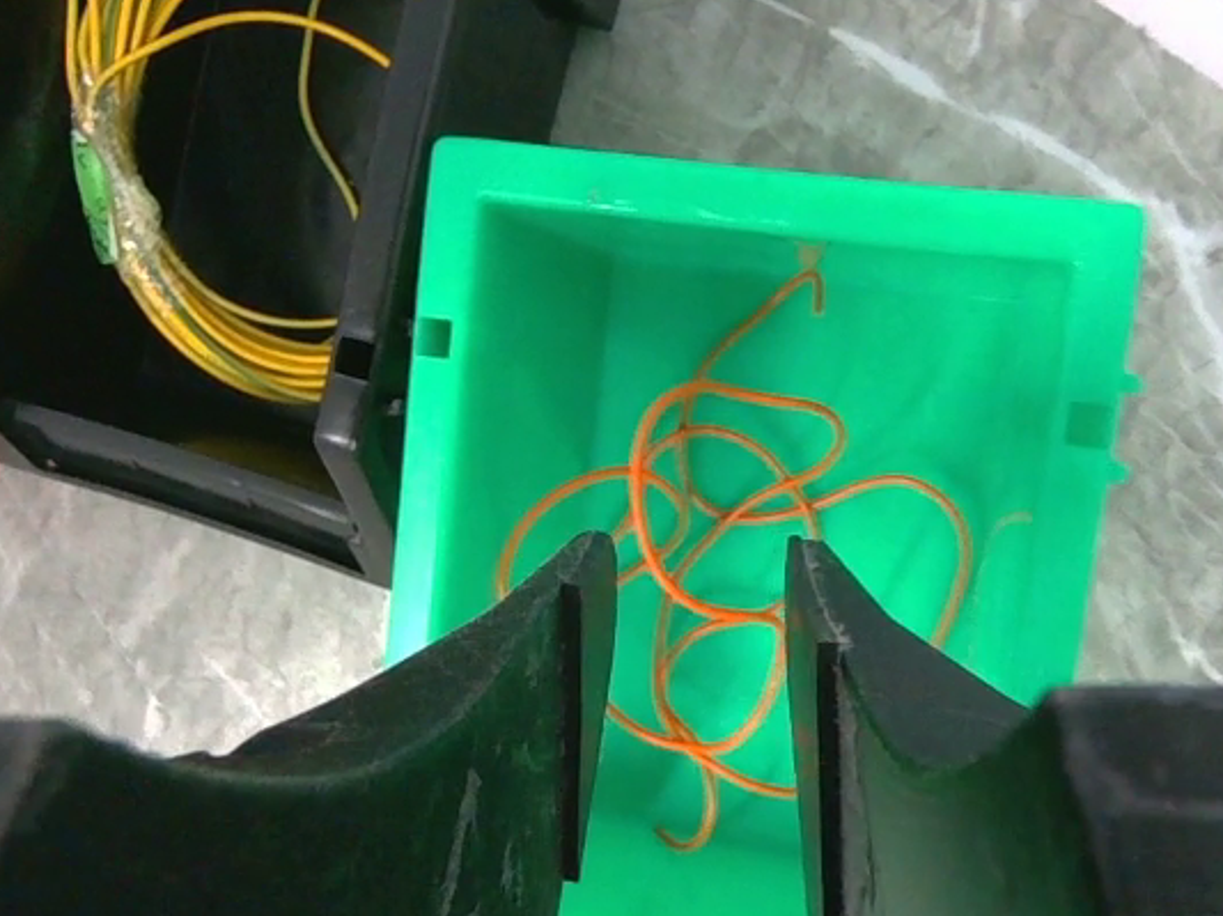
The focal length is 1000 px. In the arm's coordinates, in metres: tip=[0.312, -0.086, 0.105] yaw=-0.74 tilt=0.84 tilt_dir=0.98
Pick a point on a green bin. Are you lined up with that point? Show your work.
Green bin: pixel (535, 269)
Spot straight below the gripper: (782, 500)
Offset right in the image ≈ -0.042 m
Offset up in the image ≈ 0.051 m
Image right, in the arm's axes = (cos(yaw), sin(yaw)) = (cos(-0.74), sin(-0.74)) = (0.738, -0.674)
Image up, in the arm's axes = (-sin(yaw), cos(yaw)) = (0.674, 0.738)
Move = offset right · image right + offset up · image up = -0.042 · (0.738, -0.674) + 0.051 · (0.674, 0.738) = (0.003, 0.066) m
Target = tip + move = (0.312, -0.086) + (0.003, 0.066) = (0.315, -0.020) m
Length of the move = √(0.003² + 0.066²) = 0.066 m
Lined up (within 0.02 m)? 0.066 ≥ 0.02, so no
